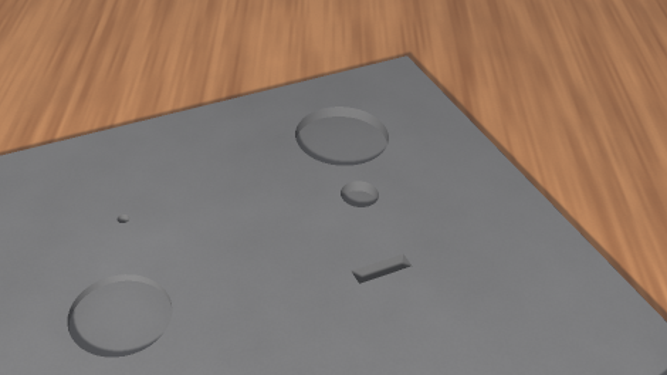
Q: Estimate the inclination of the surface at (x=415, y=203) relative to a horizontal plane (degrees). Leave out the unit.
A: 0
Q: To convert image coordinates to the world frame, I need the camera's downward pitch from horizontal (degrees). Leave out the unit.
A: 43
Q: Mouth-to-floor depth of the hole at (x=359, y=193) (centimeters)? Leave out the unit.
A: 0.5
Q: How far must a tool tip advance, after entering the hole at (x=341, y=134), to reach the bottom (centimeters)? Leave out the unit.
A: 0.5
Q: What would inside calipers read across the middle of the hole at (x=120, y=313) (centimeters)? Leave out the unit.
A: 3.2
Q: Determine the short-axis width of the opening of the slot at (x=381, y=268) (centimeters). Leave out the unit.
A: 0.6
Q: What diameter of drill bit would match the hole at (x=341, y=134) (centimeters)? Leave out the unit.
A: 3.7
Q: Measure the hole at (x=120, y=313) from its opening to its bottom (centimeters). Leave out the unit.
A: 0.3
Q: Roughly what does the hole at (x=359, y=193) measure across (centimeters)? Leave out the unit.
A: 1.4
